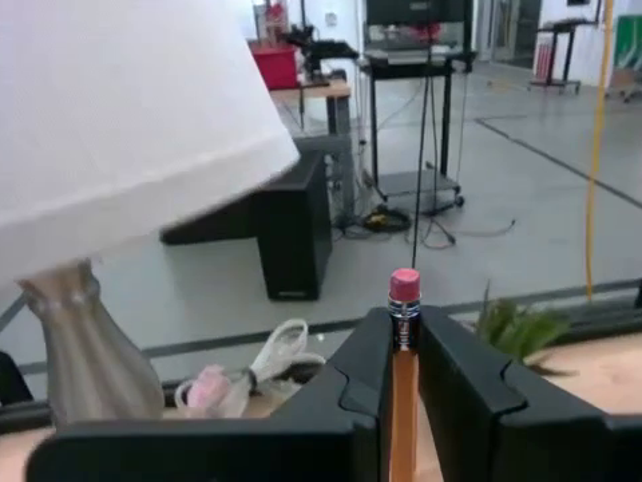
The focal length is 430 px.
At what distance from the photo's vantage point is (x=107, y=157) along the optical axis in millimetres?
123

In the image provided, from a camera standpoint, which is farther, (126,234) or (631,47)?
(631,47)

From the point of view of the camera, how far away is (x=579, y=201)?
9.337ft

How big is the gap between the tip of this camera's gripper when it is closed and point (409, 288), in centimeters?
0.9

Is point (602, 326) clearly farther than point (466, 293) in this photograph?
No

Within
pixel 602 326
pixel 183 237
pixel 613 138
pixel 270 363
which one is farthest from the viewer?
pixel 613 138

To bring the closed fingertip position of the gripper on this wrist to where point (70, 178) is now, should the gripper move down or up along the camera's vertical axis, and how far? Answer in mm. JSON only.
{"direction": "up", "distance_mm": 36}

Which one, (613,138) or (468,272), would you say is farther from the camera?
(613,138)

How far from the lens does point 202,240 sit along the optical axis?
260.6cm

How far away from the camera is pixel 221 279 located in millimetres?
2260

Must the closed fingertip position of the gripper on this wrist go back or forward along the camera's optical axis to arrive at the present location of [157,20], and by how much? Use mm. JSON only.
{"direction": "forward", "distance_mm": 20}

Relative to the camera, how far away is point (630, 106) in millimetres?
4792

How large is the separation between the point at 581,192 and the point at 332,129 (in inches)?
73.39

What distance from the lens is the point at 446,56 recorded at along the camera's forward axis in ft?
7.723

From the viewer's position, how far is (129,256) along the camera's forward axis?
2511 mm

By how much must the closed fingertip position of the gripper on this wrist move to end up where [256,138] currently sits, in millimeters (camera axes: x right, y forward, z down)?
(-42, 42, -55)

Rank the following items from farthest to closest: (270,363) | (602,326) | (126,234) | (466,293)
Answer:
(466,293)
(602,326)
(270,363)
(126,234)

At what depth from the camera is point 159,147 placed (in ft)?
0.424

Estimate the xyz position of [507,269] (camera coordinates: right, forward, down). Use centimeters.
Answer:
(97.4, 217.9, 15.0)

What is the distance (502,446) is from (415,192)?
297.3 cm

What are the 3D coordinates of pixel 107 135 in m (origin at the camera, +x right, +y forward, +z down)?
(-0.057, 0.122, -0.028)

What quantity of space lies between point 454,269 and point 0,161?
224.0 cm

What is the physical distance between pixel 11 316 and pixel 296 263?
4.409ft

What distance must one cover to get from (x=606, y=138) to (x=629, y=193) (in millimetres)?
1471

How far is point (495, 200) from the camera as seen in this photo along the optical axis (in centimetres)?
291.3

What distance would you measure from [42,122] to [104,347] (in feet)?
0.530

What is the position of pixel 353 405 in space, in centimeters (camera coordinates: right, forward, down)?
(0.5, 6.1, 2.3)
